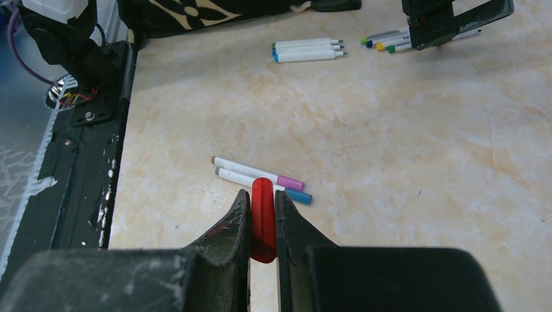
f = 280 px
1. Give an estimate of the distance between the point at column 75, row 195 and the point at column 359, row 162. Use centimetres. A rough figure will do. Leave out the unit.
37
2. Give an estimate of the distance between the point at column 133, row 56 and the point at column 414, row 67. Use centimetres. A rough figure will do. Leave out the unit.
48
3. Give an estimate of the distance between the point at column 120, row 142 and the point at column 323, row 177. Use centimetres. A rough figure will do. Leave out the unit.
30
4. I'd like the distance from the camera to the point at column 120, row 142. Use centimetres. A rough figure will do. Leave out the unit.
41
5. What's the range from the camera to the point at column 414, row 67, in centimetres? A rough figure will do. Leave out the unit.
39
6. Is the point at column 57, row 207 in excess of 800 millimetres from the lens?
no
